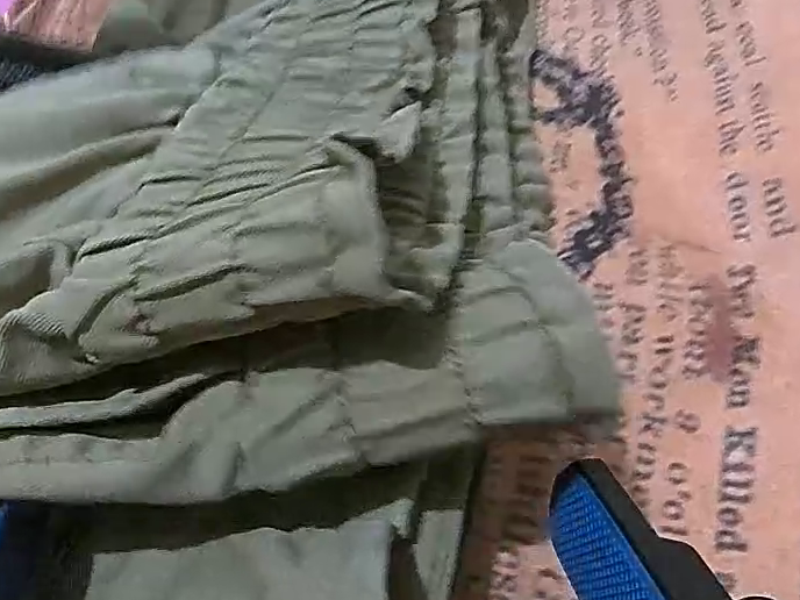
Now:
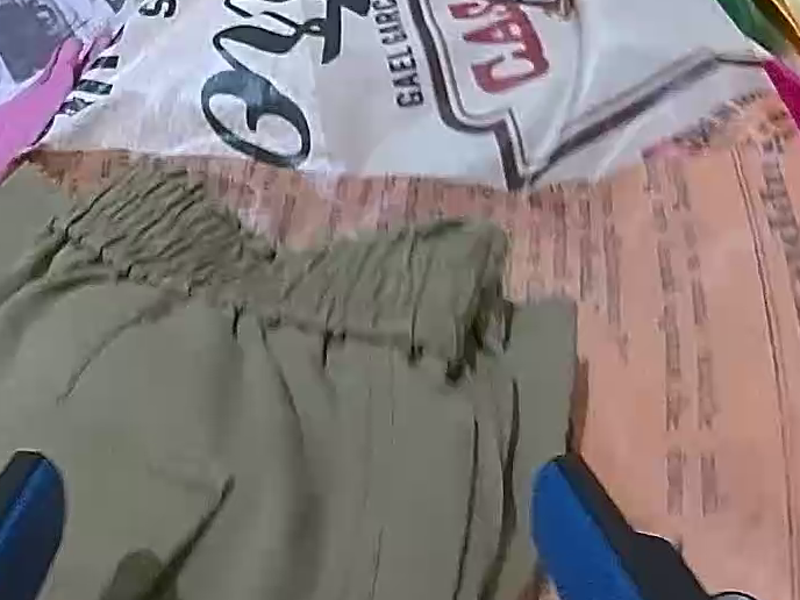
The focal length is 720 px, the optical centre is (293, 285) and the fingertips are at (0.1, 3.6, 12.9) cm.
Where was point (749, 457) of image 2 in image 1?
out of view
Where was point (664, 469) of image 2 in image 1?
[723, 196]
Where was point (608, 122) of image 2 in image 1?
out of view
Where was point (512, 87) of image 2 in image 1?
out of view
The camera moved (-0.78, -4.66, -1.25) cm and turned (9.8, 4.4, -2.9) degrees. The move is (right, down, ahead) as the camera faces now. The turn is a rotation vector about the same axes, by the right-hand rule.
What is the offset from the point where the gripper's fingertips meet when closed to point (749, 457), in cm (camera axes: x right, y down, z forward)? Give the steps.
In image 1: out of view, so can't triangulate
Depth by eye ≈ 18.4 cm
Right of the camera ≈ 14.0 cm
Down from the camera ≈ 5.3 cm
Offset = (right, down, depth) - fingertips = (14.0, 5.3, 18.4) - (0.1, 3.6, 12.9) = (13.9, 1.7, 5.5) cm
If I closed now, would that point be between the fingertips? no
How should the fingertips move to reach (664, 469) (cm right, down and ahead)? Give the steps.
In image 1: (723, 196)
Lens distortion: too large to triangulate
Depth by eye ≈ 20.0 cm
Right of the camera ≈ 11.7 cm
Down from the camera ≈ 5.8 cm
Offset = (right, down, depth) - fingertips = (11.7, 5.8, 20.0) - (0.1, 3.6, 12.9) = (11.6, 2.2, 7.1) cm
If I closed now, would that point be between the fingertips? no
